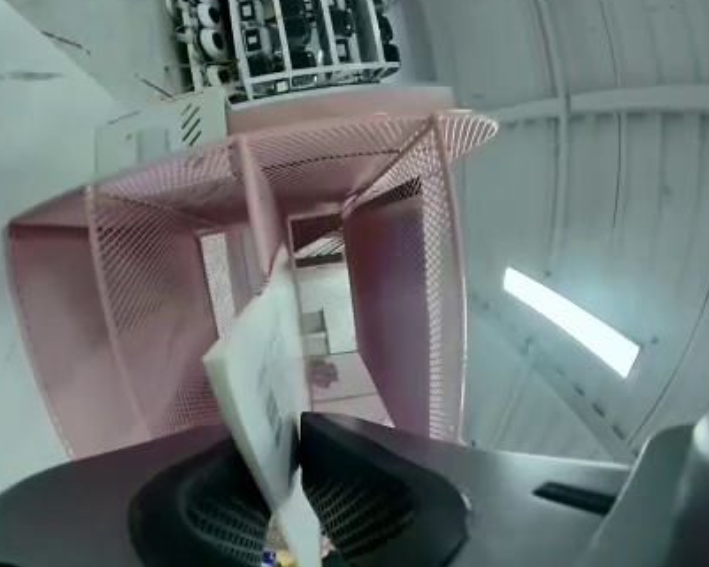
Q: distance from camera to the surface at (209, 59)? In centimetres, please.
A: I'd estimate 174cm.
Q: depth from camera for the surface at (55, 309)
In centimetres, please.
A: 11cm, roughly.
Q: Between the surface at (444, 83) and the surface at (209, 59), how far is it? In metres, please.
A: Estimated: 2.52m.
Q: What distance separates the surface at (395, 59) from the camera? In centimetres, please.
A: It's roughly 219cm from the lens.
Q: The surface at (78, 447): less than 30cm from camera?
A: Yes
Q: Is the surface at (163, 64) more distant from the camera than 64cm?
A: Yes
